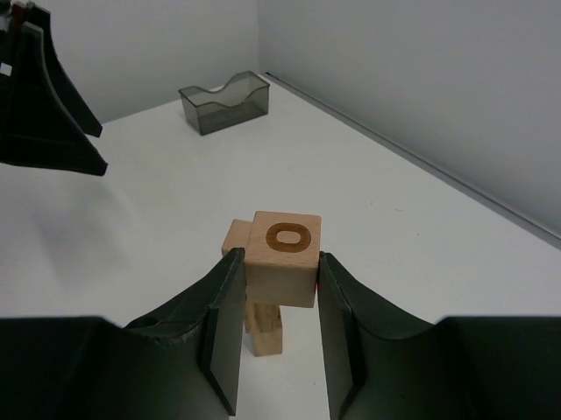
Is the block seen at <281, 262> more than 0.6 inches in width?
yes
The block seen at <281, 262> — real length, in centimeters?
around 4.0 centimeters
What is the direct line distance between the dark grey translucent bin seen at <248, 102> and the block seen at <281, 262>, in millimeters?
around 586 millimeters
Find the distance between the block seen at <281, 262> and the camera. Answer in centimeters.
around 13.1 centimeters
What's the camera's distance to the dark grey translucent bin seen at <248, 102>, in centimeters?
around 66.3 centimeters
